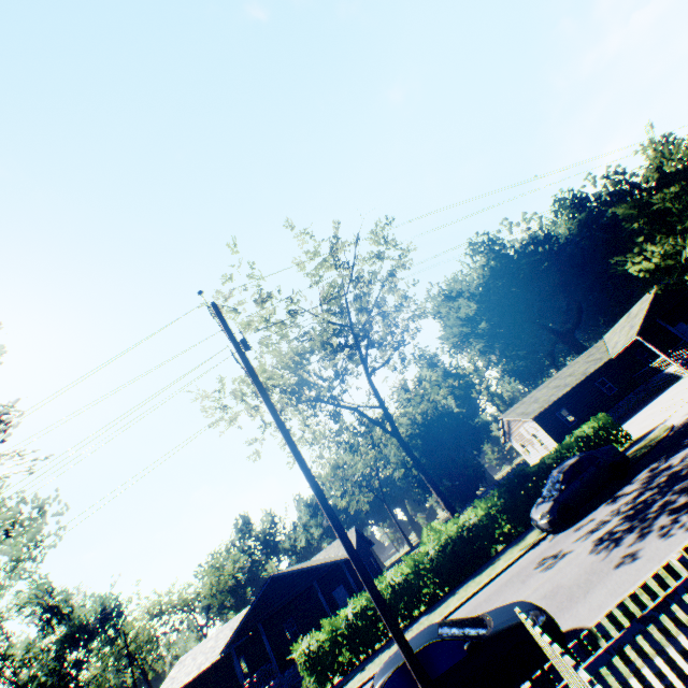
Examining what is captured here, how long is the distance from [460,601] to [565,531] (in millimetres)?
5227

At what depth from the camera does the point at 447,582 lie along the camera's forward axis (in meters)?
17.4

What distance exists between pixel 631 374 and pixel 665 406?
13.0m

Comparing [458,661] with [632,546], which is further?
[632,546]

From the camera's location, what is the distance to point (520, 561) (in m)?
14.1

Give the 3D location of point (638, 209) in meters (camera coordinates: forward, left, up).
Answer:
(9.55, -8.16, 3.74)

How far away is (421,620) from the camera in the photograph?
52.4ft

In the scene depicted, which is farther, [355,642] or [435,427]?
[435,427]

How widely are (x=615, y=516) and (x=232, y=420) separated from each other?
21331 millimetres

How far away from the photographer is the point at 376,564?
37.4 metres

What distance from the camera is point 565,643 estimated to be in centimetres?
658

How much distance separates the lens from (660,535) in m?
8.31

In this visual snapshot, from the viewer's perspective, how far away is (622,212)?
9727 millimetres

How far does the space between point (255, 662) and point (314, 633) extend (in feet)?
57.7

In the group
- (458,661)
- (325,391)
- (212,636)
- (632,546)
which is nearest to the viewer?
(458,661)

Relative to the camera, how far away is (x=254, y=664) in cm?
2883

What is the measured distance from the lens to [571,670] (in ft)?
9.45

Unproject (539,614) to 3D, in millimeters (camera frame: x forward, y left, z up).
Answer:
(6957, -3946, -5468)

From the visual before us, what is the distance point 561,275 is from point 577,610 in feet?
185

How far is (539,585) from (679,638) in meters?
6.46

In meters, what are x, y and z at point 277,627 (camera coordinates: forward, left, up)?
(29.66, 5.70, -24.42)

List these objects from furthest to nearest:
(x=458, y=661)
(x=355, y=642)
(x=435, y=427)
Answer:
(x=435, y=427)
(x=355, y=642)
(x=458, y=661)

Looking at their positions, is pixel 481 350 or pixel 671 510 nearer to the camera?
pixel 671 510
